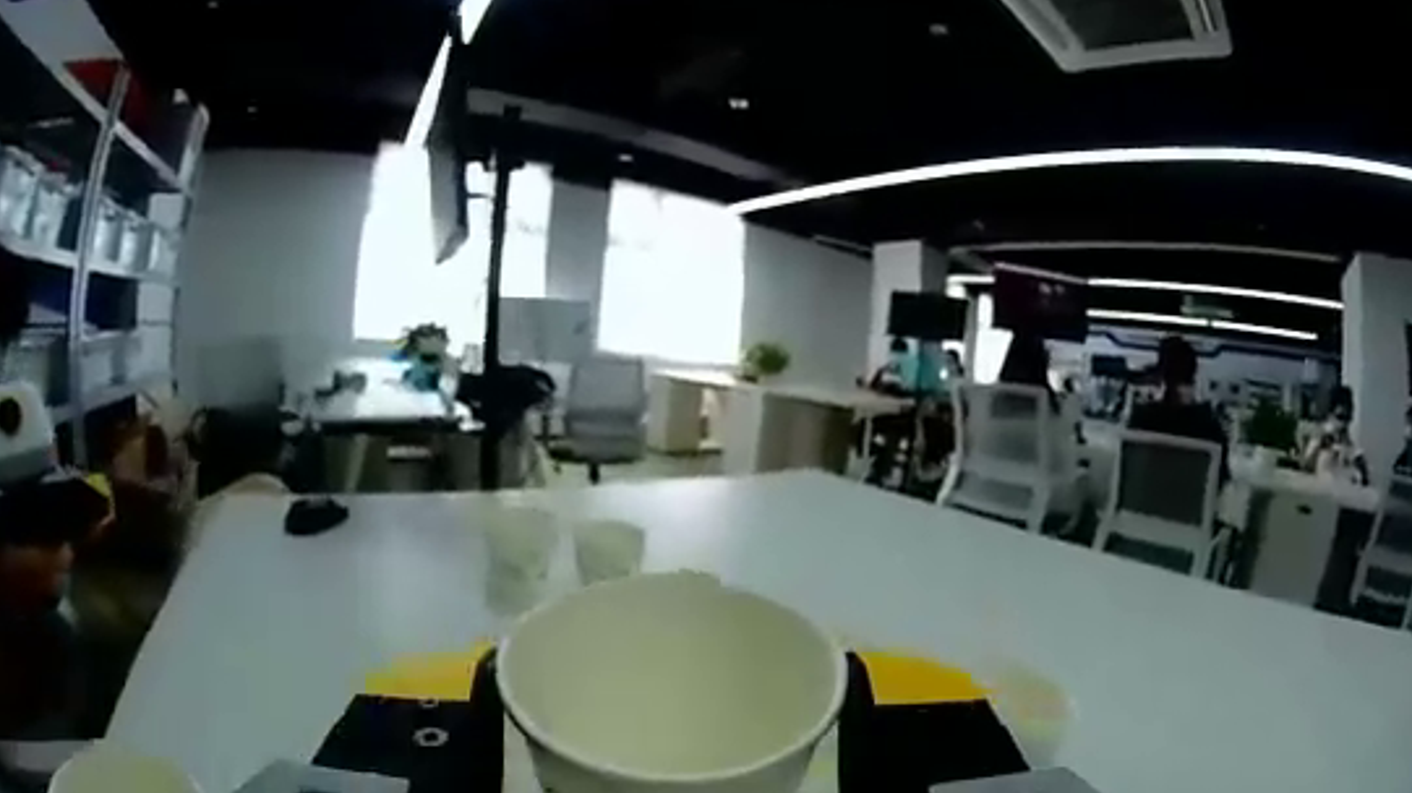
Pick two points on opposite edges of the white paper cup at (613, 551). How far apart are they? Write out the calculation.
Actual size ≈ 6.1 cm
Endpoints: (575, 551), (643, 551)
Apparent size = 643 − 575 = 68 px
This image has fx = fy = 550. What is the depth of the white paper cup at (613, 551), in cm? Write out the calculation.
Depth = focal length × actual size / apparent size = 550 × 6.1 / 68 = 49.3 cm
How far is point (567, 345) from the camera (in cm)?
514.1
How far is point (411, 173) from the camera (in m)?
4.459
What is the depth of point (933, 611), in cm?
52.3
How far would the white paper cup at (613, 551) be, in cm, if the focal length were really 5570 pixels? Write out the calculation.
Depth = focal length × actual size / apparent size = 5570 × 6.1 / 68 = 499.7 cm
